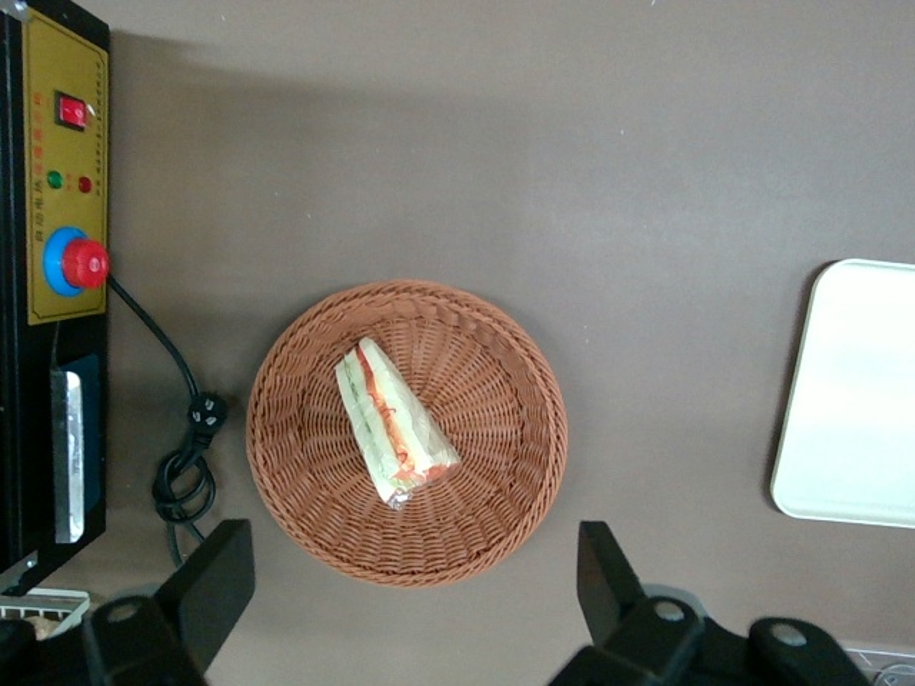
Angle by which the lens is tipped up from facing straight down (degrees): 9
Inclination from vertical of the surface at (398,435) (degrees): 46
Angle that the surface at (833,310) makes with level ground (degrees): 0
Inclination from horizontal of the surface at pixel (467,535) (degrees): 40
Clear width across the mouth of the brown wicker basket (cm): 27.7
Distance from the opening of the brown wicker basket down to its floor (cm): 3.8
